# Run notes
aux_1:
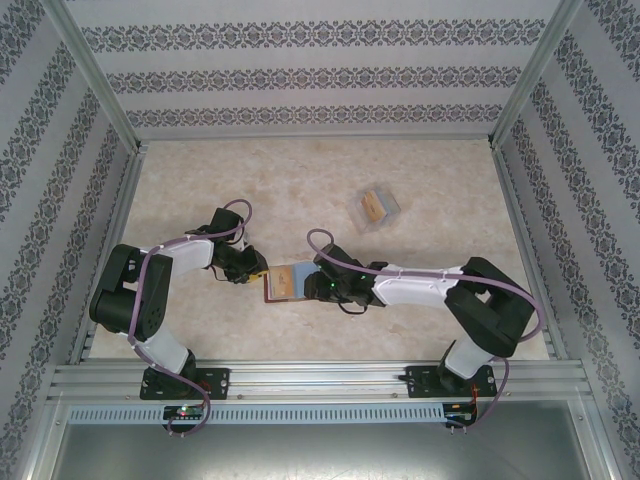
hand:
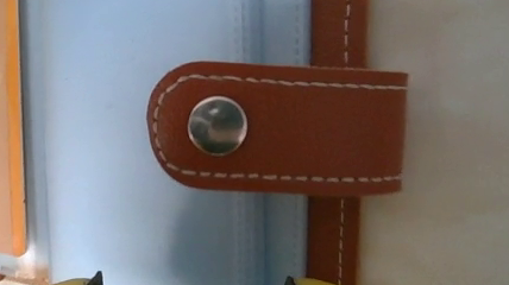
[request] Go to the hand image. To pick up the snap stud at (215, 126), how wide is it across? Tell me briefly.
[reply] 0.010 metres wide.
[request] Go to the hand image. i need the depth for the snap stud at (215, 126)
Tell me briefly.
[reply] That's 0.080 metres.
